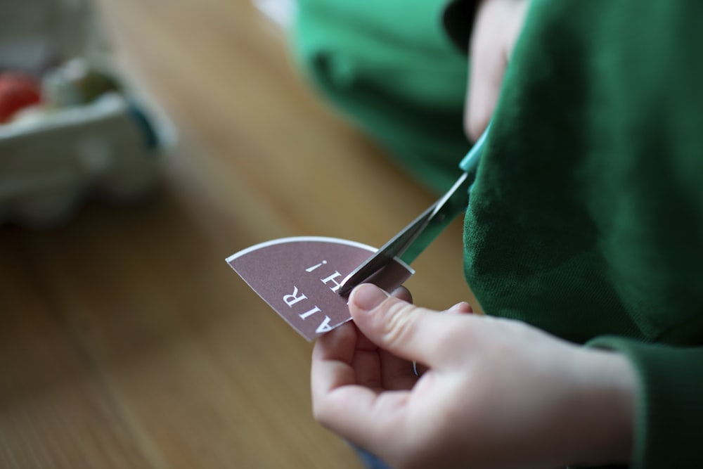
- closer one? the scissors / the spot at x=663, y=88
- The spot at x=663, y=88.
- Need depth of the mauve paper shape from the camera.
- 43.0 centimeters.
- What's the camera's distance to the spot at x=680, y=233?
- 39.7 centimeters.
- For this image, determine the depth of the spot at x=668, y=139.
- 39.0 centimeters.
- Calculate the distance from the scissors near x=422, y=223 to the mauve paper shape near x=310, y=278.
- 5.8 centimeters.
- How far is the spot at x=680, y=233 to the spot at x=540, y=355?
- 7.7 centimeters.
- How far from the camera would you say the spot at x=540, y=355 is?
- 37.7 centimeters.
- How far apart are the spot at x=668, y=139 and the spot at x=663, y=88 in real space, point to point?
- 2.0 centimeters.
